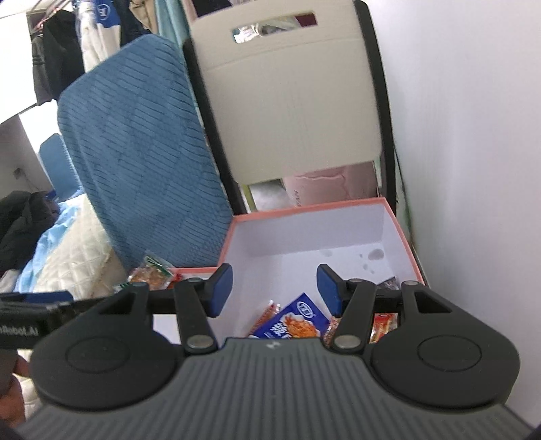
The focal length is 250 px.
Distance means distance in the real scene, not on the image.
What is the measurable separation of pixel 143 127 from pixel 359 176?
0.899 metres

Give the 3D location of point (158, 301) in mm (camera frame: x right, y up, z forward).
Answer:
(-42, -33, 81)

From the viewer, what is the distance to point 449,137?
0.475 meters

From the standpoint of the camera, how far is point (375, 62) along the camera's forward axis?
35.4 centimetres

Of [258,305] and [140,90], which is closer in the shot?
[140,90]

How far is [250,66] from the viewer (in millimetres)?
378

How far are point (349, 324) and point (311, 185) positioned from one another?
1.054 m

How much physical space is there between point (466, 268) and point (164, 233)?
0.732 meters

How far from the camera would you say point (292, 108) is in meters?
0.413

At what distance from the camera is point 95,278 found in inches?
18.56

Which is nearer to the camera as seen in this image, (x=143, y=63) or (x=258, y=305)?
(x=143, y=63)

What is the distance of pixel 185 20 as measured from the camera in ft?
2.958

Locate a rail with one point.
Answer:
[49,13]

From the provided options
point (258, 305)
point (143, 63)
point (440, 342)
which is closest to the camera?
point (440, 342)

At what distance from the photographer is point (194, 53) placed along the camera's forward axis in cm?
36.2

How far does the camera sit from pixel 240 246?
0.490m

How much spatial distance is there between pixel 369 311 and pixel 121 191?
54.1cm

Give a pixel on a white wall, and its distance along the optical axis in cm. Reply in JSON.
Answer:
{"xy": [473, 152], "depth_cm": 38.9}

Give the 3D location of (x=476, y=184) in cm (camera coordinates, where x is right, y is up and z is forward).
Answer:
(42.8, 5.5, 40.1)
